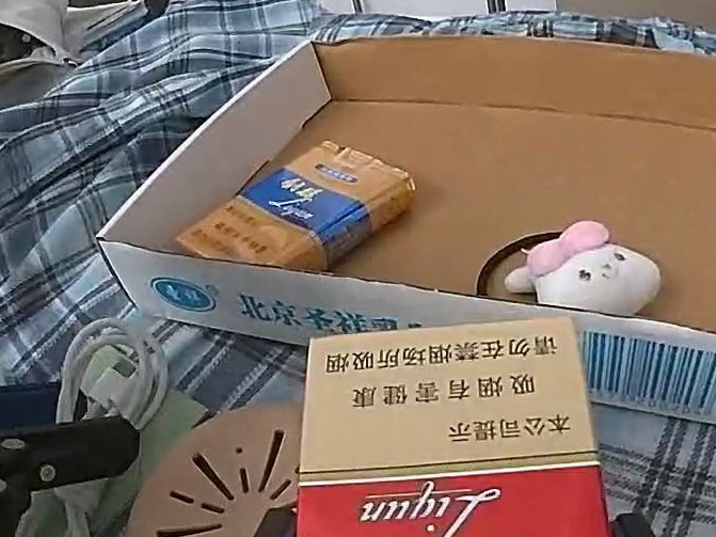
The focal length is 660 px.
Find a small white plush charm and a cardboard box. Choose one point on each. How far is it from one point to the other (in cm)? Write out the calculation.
Small white plush charm: pixel (577, 267), depth ≈ 20.2 cm
Cardboard box: pixel (518, 137), depth ≈ 30.5 cm
Difference across the image ≈ 7.9 cm
Depth difference = 30.5 - 20.2 = 10.3 cm
Distance = √(difference across the image² + depth difference²) = √(7.9² + 10.3²) = 13.0 cm
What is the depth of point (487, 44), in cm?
30.5
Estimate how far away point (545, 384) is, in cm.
12.4
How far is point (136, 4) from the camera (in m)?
0.526
